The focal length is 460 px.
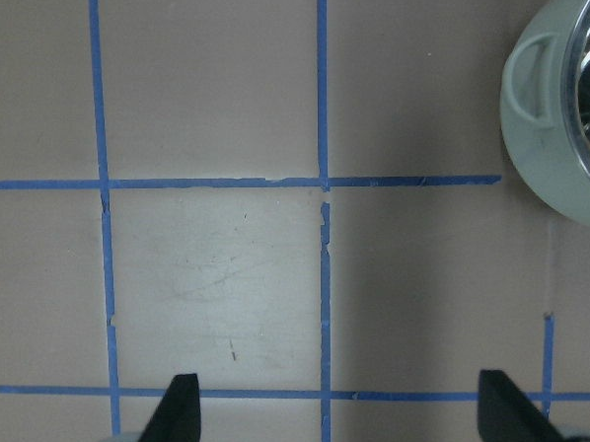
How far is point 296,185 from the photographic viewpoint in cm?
47.7

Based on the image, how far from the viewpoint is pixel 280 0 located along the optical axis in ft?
1.48

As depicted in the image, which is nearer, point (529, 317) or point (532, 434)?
point (532, 434)

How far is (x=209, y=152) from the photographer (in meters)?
0.48

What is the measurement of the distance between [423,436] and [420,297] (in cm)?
15.9

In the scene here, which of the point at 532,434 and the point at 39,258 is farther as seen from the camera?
the point at 39,258

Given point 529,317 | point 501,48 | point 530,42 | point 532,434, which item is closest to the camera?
point 532,434

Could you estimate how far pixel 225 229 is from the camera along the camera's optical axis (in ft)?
1.60

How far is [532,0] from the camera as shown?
43.5 cm

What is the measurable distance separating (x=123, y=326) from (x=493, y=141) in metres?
0.44

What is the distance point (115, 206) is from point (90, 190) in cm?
3.2

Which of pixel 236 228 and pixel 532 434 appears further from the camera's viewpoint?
pixel 236 228

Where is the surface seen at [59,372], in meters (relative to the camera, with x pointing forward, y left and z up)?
(0.523, 0.264, -0.170)

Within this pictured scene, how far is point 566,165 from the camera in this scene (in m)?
0.37

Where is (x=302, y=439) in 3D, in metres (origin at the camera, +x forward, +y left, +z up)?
(0.515, -0.008, -0.244)

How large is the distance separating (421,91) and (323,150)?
0.11m

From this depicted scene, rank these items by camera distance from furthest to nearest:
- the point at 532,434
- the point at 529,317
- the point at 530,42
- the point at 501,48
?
the point at 529,317
the point at 501,48
the point at 530,42
the point at 532,434

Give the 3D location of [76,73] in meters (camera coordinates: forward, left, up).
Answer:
(0.473, 0.223, 0.151)

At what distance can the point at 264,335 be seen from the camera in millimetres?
501

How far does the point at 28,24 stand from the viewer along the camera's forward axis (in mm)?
468

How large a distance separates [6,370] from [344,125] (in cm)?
46.4

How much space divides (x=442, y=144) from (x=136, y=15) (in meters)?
0.33

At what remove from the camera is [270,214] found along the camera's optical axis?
482mm
